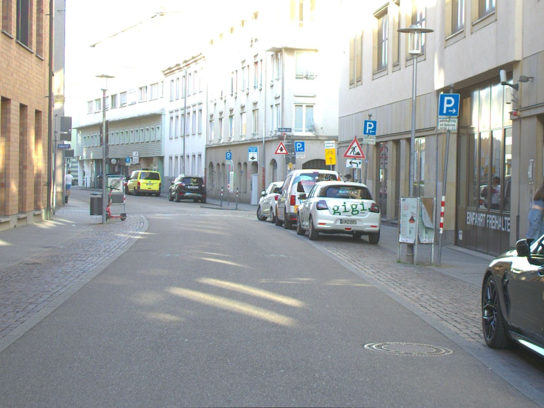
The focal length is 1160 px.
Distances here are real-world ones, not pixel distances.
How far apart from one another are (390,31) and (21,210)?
584 inches

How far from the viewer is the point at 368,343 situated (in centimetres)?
1039

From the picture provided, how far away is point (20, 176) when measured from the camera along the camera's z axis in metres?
31.7

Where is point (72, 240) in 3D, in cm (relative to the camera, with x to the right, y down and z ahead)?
(-453, 82, 2651)

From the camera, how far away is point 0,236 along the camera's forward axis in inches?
1052

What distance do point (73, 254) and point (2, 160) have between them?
7.96 meters

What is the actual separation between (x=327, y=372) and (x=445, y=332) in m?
2.88

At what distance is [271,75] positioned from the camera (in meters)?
63.1

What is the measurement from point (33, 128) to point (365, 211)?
11539 millimetres

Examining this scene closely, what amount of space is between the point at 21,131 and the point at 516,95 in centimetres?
1456

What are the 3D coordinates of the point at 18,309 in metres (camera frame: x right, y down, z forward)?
(-2.79, 1.15, 12.83)

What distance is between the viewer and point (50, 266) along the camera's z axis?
1895cm

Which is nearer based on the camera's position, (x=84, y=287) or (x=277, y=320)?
(x=277, y=320)

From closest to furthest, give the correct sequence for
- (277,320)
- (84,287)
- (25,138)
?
(277,320) → (84,287) → (25,138)

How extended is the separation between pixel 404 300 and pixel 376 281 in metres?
2.61

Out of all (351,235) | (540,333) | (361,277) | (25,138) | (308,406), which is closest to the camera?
(308,406)

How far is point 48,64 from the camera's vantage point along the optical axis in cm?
3623

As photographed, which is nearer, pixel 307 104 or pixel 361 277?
pixel 361 277

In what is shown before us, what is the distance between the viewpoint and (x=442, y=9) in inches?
1266

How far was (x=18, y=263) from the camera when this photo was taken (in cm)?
1981

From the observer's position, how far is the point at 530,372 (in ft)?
30.2

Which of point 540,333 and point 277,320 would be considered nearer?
point 540,333

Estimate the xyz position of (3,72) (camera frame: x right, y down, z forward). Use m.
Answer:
(-6.65, -3.23, 28.87)
